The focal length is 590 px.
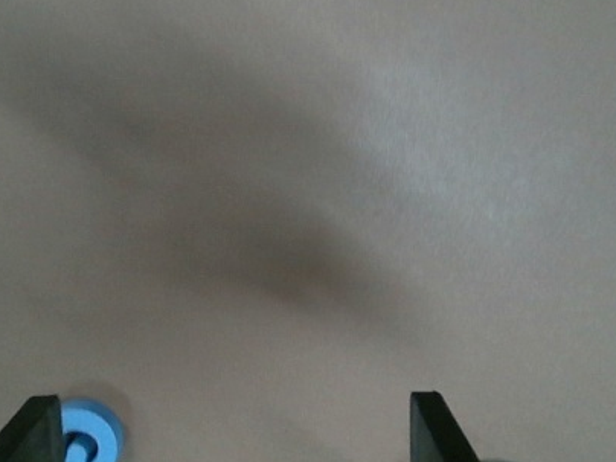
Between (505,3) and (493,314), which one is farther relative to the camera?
(493,314)

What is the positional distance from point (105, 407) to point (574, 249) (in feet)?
0.65

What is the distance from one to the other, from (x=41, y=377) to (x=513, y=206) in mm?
201

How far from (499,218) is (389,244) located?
0.141 feet

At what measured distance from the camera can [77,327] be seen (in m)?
0.24

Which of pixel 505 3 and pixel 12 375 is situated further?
pixel 12 375

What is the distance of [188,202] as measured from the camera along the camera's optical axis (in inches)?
9.03

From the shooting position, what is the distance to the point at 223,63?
0.22 meters

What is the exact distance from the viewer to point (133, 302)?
236 mm

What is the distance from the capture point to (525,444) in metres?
0.25

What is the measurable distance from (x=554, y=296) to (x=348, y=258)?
0.267 feet

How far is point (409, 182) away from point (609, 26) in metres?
0.09

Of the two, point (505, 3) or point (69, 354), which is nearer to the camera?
point (505, 3)

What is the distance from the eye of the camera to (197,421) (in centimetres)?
24.5

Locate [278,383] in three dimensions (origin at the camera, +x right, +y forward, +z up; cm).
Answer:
(-1.2, 24.2, -6.1)

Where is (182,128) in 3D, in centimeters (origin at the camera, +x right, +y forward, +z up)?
(-4.9, 22.4, 4.0)

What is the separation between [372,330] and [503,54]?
0.12 m

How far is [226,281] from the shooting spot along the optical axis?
23.5 centimetres

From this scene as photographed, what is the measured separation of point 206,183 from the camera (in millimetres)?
228

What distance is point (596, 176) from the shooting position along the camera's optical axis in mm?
228

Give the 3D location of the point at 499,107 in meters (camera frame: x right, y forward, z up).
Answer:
(0.072, 0.223, 0.047)
